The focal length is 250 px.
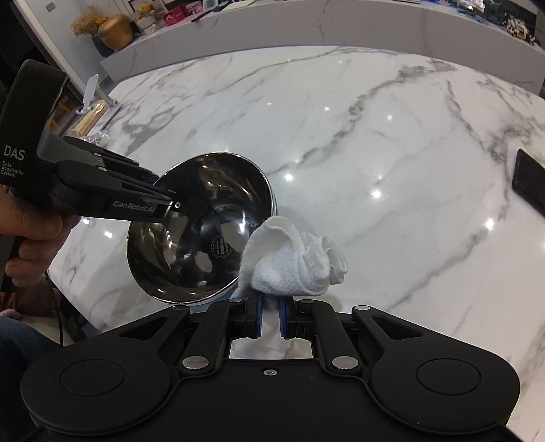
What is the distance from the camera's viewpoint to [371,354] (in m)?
0.07

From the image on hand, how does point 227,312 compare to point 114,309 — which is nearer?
point 227,312

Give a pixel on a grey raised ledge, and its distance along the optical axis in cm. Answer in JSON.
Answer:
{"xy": [306, 30], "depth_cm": 108.8}

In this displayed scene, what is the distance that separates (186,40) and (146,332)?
6.355 feet

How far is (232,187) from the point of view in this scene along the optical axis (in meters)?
0.20

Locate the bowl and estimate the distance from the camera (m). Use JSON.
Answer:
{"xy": [201, 231], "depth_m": 0.212}

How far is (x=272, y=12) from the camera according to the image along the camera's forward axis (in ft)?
3.37

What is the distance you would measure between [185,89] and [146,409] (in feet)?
1.75

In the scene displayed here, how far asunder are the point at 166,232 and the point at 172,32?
1858 mm

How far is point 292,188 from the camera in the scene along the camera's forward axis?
261mm

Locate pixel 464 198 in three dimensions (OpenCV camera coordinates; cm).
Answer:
(19.7, -3.1, 20.4)

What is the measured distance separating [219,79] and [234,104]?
0.386 feet

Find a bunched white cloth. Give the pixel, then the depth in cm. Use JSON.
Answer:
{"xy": [292, 261], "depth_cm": 10.2}

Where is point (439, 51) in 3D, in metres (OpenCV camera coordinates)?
(0.870, -0.912, 0.853)

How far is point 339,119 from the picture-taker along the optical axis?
0.29m

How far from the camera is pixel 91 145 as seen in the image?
0.19m

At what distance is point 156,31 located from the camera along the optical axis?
1411mm

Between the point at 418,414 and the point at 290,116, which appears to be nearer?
the point at 418,414

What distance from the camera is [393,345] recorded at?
6.0 centimetres

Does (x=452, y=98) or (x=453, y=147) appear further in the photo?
(x=452, y=98)
